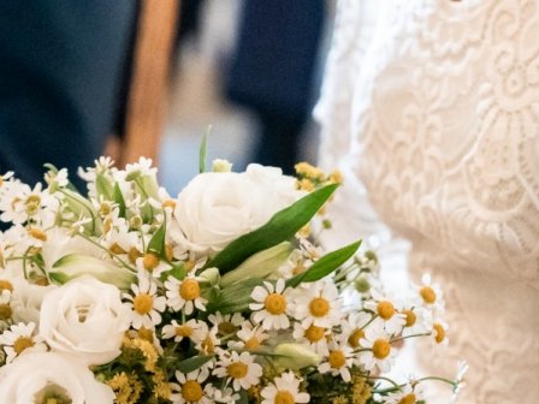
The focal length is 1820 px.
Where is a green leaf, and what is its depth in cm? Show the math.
Pixel: (273, 230)
Endpoints: (208, 267), (337, 186)
Size in pixels = √((337 − 208)² + (267 − 186)²) = 152 px
True size ≈ 7.5 cm
Depth = focal length × true size / size in pixels = 1820 × 7.5 / 152 = 89.8 cm
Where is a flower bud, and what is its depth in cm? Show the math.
Pixel: (90, 269)
Endpoints: (53, 265), (135, 277)
Size in pixels = √((135 − 53)² + (277 − 265)²) = 83 px
True size ≈ 4.1 cm
Depth = focal length × true size / size in pixels = 1820 × 4.1 / 83 = 89.9 cm
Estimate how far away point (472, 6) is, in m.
1.129
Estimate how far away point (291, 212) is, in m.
0.905
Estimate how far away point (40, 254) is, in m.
0.918
